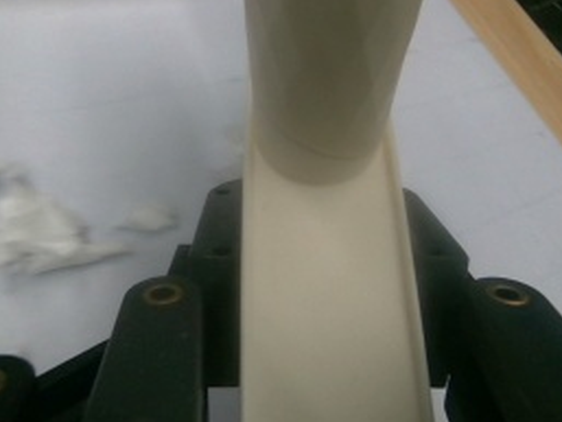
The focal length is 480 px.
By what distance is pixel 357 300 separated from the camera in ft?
0.25

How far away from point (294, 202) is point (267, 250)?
12mm

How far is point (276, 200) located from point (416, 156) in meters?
0.13

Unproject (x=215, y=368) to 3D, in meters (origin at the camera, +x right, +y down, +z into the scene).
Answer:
(-0.010, 0.025, 0.075)

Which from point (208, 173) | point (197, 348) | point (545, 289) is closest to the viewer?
point (197, 348)

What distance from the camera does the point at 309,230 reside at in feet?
0.28

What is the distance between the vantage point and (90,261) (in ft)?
0.44

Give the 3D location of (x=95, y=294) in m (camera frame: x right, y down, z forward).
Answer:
(-0.052, 0.023, 0.132)

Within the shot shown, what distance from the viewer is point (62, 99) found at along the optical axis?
15.7 centimetres

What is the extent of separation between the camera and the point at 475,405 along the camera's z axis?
0.210 ft

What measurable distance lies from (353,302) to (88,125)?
4.62 inches

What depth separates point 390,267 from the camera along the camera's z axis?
0.265 ft

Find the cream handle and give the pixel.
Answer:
(333, 53)

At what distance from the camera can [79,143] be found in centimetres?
15.2

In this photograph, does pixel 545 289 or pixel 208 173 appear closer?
pixel 208 173

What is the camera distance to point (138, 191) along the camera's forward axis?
15.1 cm

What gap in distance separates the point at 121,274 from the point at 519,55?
0.28 metres

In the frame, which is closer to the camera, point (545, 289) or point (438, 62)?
point (545, 289)
